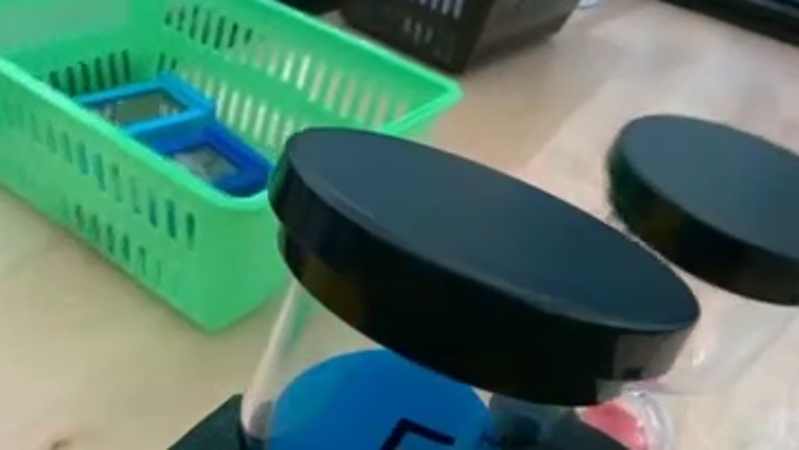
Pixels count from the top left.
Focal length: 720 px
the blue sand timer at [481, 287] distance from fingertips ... 5.3 centimeters
